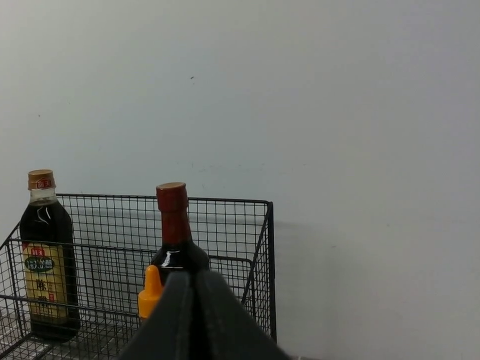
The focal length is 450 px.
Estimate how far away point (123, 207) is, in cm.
69.2
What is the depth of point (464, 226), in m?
0.522
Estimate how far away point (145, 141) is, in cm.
64.9
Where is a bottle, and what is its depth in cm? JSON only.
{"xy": [44, 223], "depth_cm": 61.9}
